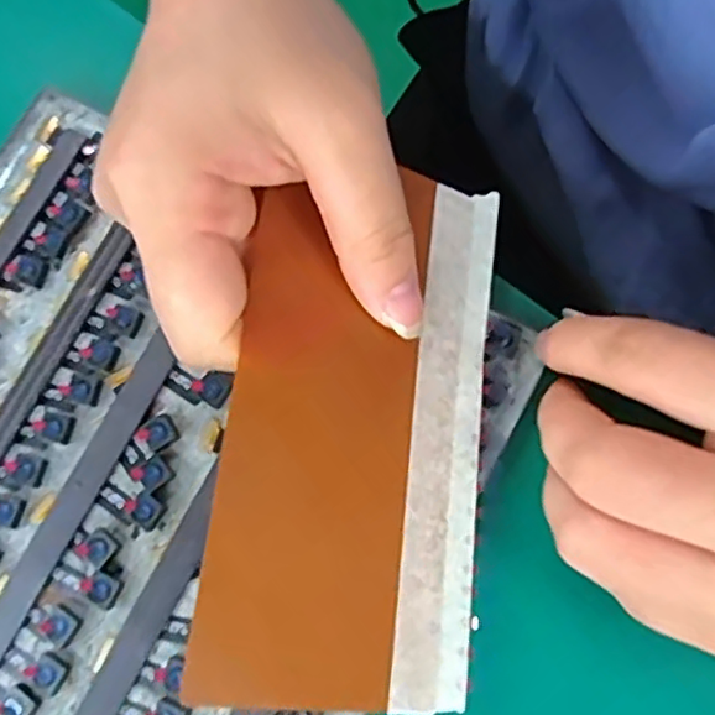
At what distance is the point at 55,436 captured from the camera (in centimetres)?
22.1

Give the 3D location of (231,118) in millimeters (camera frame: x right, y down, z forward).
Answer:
(-27, -52, 162)

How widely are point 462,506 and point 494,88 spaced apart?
0.227 m

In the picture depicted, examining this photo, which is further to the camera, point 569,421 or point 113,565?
point 113,565

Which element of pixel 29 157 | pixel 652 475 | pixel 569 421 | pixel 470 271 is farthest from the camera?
pixel 29 157

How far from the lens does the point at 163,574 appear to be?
212mm

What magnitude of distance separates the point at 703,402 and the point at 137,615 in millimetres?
156

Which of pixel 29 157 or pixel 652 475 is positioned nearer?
pixel 652 475

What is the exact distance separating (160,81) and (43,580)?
141 mm

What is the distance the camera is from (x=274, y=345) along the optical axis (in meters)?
0.172

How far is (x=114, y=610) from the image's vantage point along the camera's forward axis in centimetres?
21.2

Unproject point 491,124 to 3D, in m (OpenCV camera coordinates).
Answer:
(0.063, -0.110, 0.351)

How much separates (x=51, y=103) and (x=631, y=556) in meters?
0.220

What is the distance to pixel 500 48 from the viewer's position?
1.115 ft

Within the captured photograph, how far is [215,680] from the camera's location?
0.146 m

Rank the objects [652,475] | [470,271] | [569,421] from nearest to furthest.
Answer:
[652,475], [569,421], [470,271]

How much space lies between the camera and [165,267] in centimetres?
16.3

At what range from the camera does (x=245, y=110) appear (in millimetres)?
163

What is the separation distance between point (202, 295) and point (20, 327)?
0.098m

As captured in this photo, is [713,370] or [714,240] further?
[714,240]

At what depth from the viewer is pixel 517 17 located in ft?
1.070

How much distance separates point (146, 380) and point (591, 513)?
13.1 centimetres

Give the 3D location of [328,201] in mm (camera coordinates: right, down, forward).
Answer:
(-7, -36, 172)
